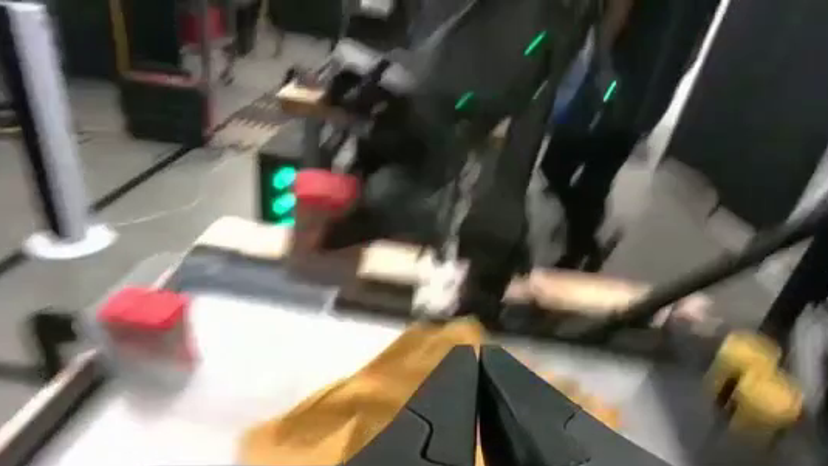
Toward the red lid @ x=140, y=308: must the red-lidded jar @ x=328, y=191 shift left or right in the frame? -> Left
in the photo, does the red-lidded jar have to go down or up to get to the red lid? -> Down
